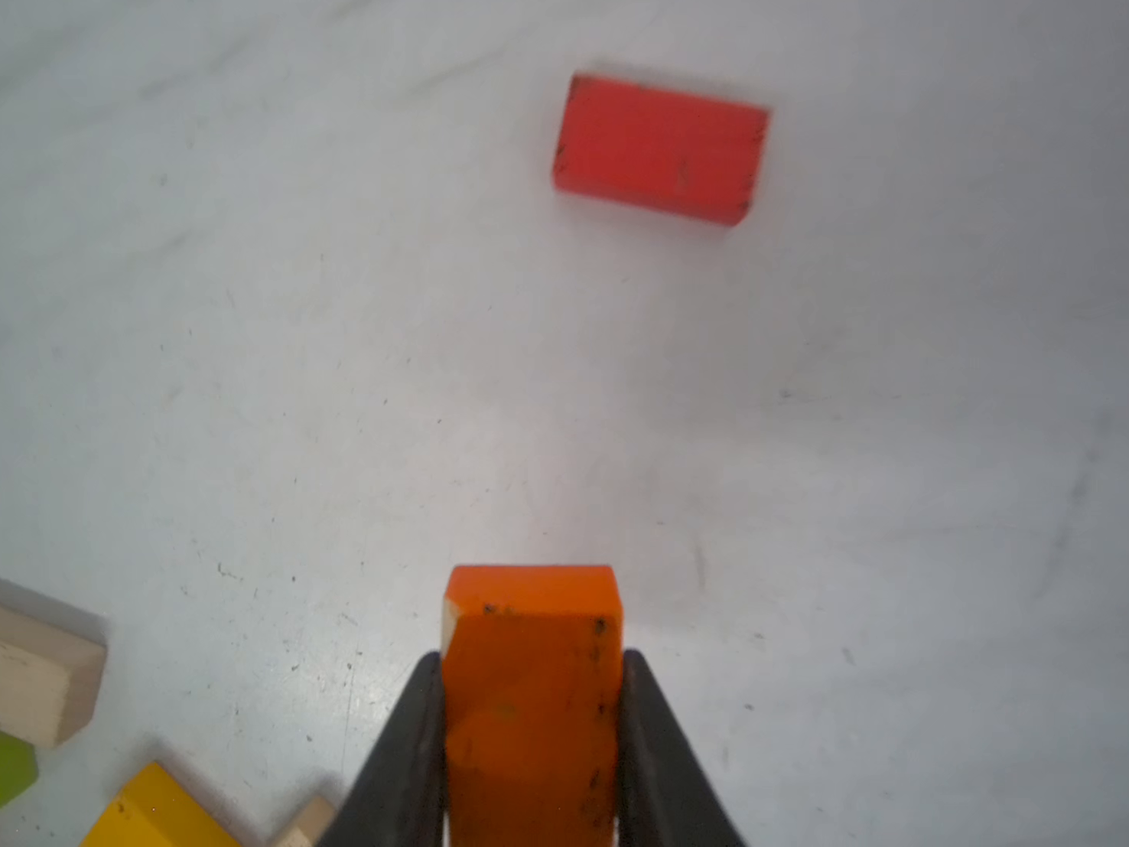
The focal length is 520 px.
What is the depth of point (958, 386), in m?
0.16
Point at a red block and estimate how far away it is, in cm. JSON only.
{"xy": [662, 148], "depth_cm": 15.1}
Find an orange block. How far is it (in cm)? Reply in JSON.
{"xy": [532, 606], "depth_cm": 7.9}
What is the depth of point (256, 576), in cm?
17.8
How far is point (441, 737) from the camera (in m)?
0.08
